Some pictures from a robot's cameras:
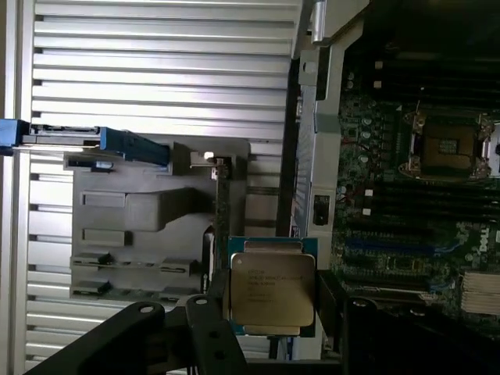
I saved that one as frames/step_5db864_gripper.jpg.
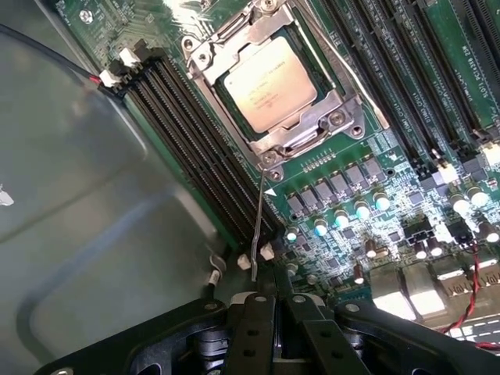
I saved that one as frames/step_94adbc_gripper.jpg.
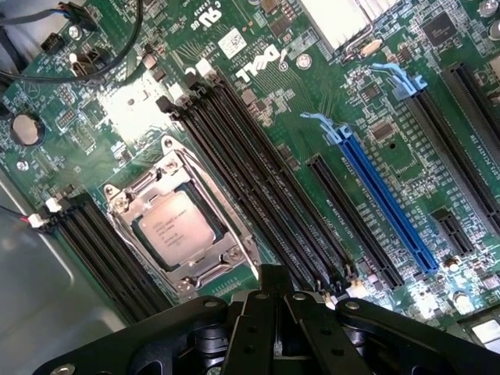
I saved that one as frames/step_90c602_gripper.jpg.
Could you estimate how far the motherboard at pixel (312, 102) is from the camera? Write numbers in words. one hundred seventy-two millimetres
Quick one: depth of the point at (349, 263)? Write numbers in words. one hundred eighty-five millimetres
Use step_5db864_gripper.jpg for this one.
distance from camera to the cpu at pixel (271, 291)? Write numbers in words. one hundred thirty-eight millimetres
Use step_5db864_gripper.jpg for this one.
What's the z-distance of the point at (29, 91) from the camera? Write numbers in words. three hundred eighty-two millimetres
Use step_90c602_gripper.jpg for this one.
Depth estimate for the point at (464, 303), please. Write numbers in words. one hundred eighty-one millimetres
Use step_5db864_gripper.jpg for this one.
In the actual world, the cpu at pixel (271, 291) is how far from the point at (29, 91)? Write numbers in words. four hundred twelve millimetres
